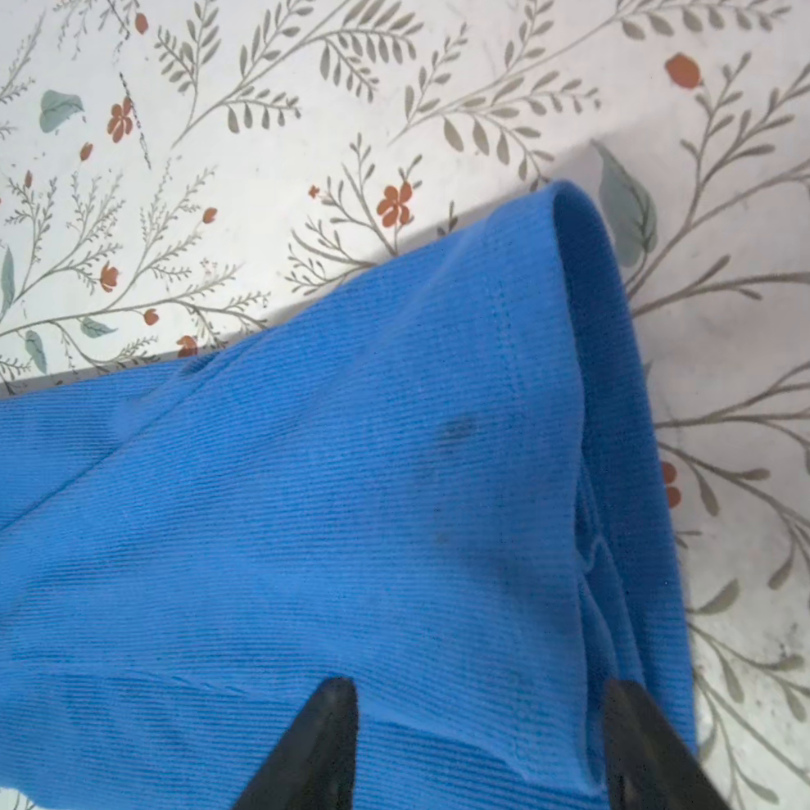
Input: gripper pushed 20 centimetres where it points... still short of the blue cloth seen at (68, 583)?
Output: no
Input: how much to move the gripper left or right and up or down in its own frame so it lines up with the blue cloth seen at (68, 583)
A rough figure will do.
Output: left: 16 centimetres; down: 7 centimetres
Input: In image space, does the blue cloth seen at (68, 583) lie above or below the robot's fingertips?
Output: above
